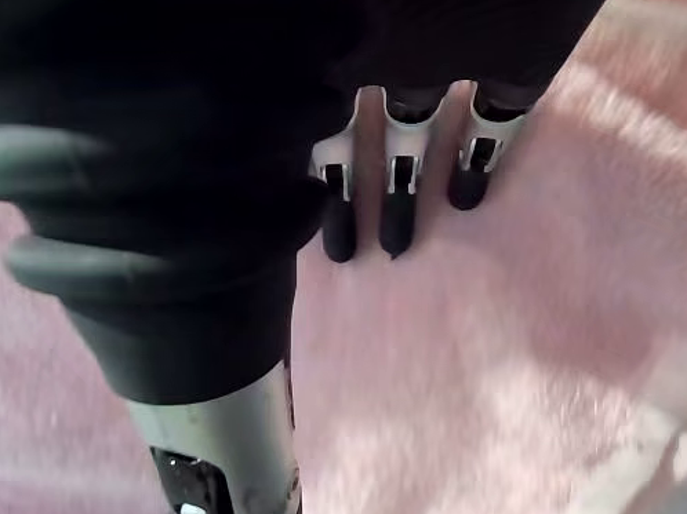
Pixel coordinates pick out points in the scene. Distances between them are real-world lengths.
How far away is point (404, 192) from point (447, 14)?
0.09m

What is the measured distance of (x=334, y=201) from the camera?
0.15 metres

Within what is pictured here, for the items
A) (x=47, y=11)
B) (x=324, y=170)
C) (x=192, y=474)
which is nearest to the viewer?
(x=47, y=11)

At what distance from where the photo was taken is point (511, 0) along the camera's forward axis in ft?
0.24

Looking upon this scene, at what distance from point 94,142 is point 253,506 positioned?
0.06m

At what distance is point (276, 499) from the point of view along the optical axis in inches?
2.79

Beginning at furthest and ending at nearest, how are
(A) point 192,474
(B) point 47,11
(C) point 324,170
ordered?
(C) point 324,170, (A) point 192,474, (B) point 47,11

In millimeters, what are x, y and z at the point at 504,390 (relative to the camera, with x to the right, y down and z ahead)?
(64, 53, 161)

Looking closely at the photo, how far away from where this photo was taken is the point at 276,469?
69mm

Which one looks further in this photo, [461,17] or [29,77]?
[461,17]

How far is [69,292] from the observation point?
5.7cm

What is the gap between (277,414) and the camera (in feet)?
0.23

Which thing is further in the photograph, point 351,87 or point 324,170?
point 324,170

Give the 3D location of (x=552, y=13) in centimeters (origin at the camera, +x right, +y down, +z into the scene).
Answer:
(3.7, -4.3, 7.8)

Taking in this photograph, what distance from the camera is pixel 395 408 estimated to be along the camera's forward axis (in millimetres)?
168

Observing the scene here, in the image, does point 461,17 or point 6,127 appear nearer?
point 6,127

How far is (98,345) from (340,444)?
0.423ft

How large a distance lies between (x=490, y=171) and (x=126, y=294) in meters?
0.13

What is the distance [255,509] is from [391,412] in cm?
10.8

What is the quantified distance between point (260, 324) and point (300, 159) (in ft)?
0.08

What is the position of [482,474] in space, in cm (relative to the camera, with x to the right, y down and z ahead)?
(5.7, 8.9, 16.2)

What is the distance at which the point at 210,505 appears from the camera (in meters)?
0.07

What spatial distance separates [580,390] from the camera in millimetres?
154
